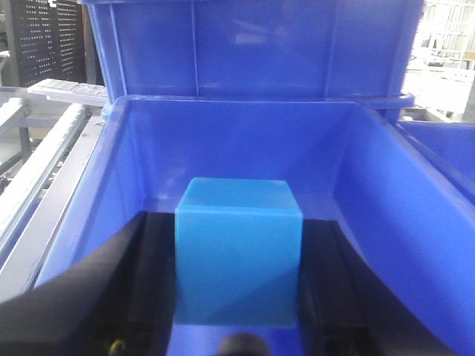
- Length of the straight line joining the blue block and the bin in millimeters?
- Approximately 383 mm
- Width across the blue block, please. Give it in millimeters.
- Approximately 34 mm
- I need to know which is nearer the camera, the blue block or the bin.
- The blue block
